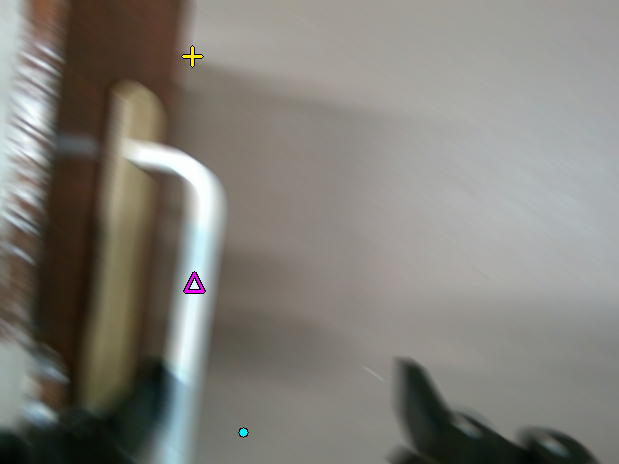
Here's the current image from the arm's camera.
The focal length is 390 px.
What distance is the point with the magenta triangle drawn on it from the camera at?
135mm.

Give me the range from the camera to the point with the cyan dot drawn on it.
285mm.

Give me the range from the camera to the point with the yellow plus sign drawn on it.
284mm.

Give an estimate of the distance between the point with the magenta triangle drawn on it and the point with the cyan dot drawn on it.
200mm.

